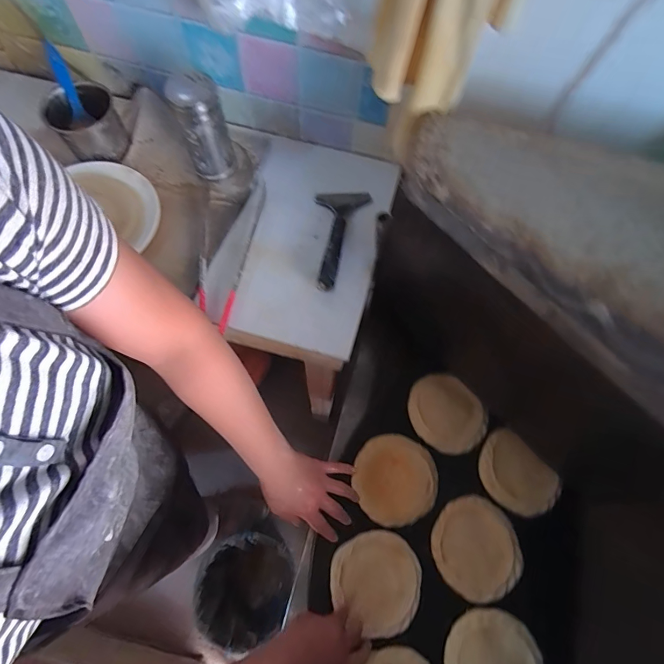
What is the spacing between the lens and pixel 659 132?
1.841ft

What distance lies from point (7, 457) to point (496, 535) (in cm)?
61.7

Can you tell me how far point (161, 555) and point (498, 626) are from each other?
523 millimetres

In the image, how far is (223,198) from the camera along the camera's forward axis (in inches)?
27.84

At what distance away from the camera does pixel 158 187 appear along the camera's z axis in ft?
2.342

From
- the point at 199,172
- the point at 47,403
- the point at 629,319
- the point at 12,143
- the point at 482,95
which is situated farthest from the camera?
the point at 199,172

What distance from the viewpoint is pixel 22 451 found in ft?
0.758

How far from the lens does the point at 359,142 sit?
738 millimetres

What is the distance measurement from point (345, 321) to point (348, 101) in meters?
0.384

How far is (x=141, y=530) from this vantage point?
56.3cm

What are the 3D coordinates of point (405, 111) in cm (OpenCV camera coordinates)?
(9.6, -28.7, 50.9)

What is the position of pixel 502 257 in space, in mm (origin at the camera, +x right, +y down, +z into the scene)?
(183, -80, 417)

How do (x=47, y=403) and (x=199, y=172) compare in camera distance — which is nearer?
(x=47, y=403)

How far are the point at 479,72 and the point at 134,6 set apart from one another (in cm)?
56.1

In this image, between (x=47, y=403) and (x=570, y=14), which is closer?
(x=47, y=403)

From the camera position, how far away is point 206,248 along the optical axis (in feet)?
2.185

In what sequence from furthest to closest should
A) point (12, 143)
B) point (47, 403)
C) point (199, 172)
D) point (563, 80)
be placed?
point (199, 172) > point (563, 80) > point (47, 403) > point (12, 143)

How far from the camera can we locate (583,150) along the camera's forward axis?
1.572 feet

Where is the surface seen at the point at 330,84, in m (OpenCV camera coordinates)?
(-0.003, -0.416, 0.657)

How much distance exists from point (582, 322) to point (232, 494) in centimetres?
113.2

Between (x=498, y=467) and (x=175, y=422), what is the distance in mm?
989

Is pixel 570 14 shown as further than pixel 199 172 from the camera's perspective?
No

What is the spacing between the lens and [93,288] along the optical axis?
0.917 ft
